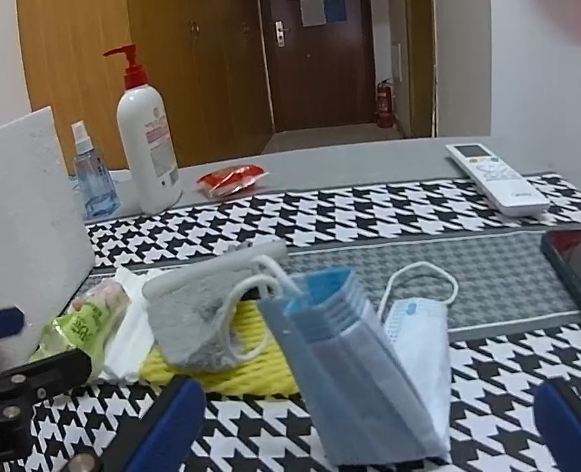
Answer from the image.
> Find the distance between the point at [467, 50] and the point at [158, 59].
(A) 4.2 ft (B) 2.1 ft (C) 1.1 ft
A
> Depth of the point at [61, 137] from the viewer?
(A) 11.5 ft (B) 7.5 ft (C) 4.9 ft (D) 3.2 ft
C
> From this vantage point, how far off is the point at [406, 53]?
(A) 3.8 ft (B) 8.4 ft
B
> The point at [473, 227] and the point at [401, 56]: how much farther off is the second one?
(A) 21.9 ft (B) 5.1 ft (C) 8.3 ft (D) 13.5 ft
C
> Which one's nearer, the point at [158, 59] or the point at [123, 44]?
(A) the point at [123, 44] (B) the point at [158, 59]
A
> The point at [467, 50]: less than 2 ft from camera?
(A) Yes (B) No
B
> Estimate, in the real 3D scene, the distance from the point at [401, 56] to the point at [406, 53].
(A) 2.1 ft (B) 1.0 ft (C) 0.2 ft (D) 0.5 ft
B
